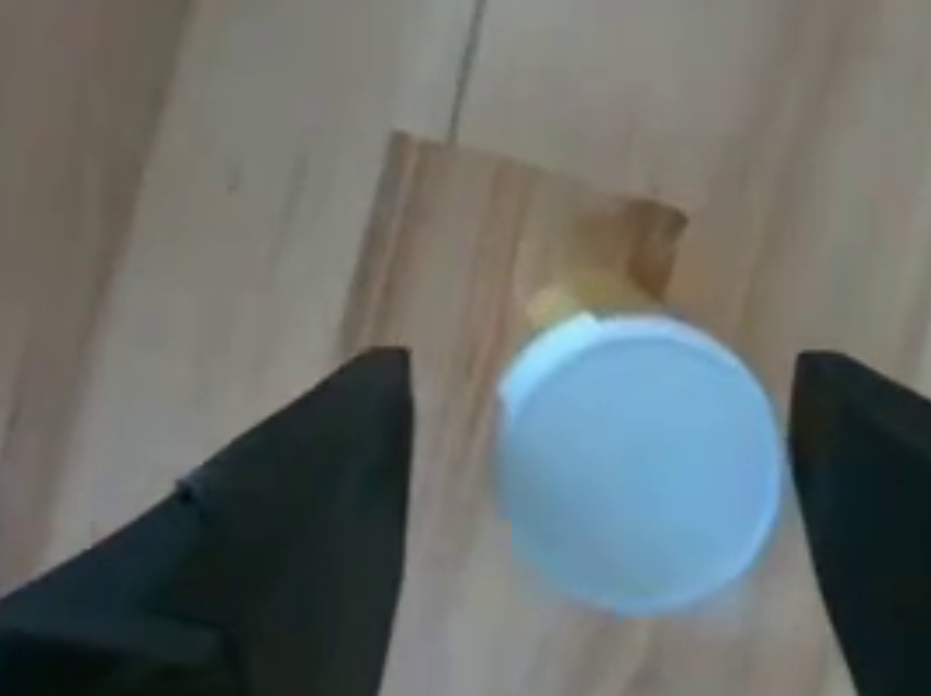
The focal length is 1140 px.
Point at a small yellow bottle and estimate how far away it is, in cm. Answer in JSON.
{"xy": [635, 459], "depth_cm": 10.2}
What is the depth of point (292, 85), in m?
0.161
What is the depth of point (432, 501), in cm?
16.6
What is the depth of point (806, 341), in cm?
16.5
